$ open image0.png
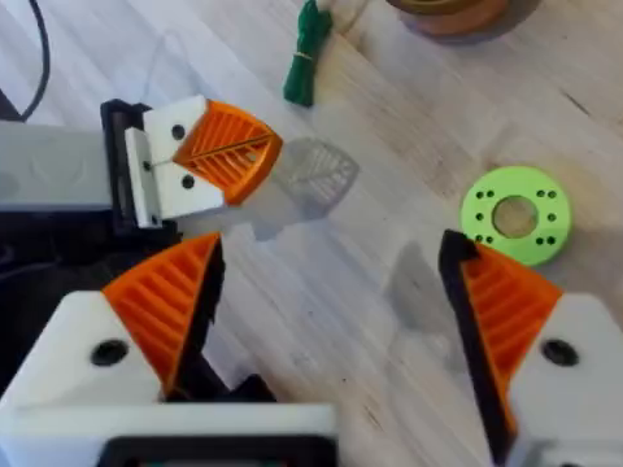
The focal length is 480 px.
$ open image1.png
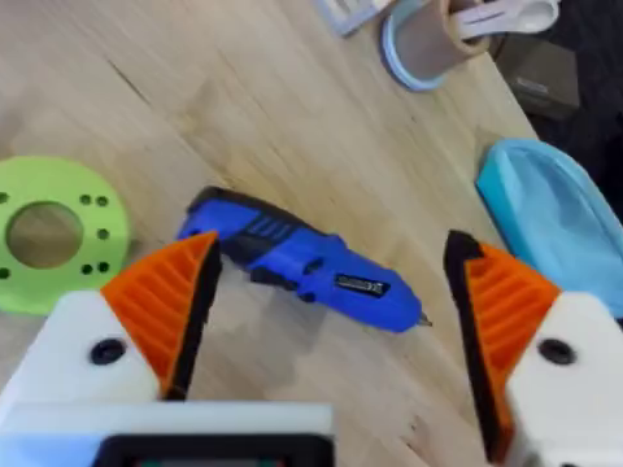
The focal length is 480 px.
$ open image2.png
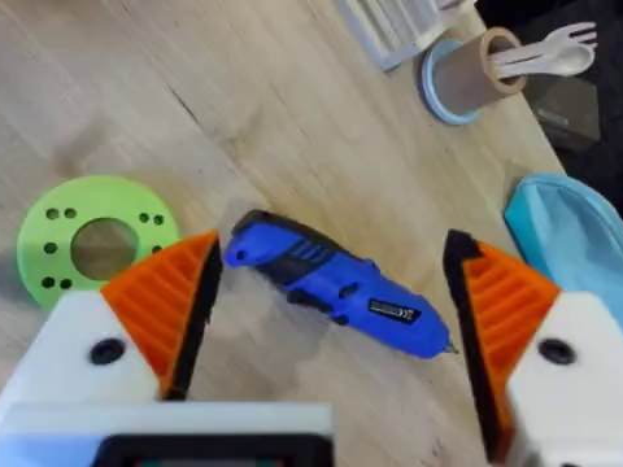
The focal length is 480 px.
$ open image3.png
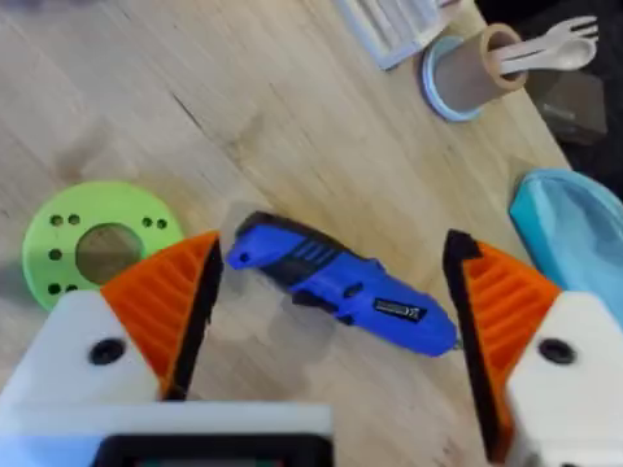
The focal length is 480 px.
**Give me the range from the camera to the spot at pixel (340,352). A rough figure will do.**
That's 38 cm.

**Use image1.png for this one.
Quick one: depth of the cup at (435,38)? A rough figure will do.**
Estimated at 38 cm.

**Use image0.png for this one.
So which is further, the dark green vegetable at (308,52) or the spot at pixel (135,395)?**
The dark green vegetable at (308,52), it's more distant.

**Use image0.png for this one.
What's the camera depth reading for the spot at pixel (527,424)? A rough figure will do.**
Depth: 10 cm.

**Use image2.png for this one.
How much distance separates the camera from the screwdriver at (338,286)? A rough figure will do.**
It's 34 cm away.

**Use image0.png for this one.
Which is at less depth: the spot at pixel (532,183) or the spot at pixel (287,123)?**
The spot at pixel (532,183) is the nearer one.

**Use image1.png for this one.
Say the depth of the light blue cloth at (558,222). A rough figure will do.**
About 46 cm from the camera.

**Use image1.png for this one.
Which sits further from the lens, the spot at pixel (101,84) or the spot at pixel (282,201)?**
Looks like the spot at pixel (282,201).

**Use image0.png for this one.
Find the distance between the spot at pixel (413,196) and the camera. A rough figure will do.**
The spot at pixel (413,196) sits about 45 cm away.

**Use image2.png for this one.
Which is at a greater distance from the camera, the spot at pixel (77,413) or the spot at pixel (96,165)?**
The spot at pixel (96,165), by depth.

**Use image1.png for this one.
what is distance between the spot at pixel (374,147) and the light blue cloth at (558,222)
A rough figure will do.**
~20 cm

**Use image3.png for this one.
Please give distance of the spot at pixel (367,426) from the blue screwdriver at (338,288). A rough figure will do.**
That's roughly 13 cm.

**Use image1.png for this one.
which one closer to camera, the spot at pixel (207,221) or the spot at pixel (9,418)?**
That's the spot at pixel (9,418).

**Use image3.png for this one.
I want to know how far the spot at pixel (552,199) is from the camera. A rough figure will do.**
46 cm, roughly.

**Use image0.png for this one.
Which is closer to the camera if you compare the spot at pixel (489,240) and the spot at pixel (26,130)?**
The spot at pixel (26,130) is the nearer one.

